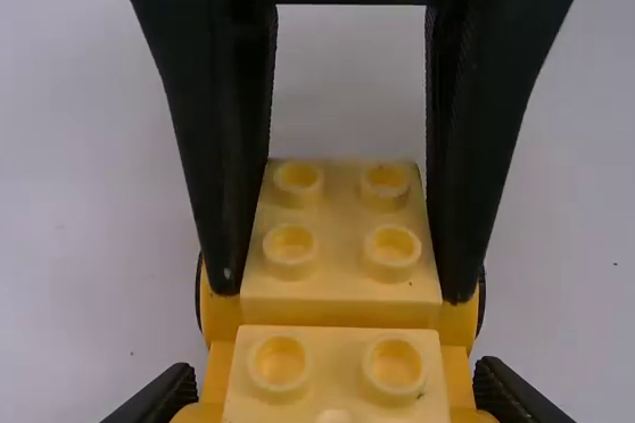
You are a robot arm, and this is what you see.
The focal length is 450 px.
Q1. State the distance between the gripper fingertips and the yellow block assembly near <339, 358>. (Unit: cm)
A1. ~3.2 centimeters

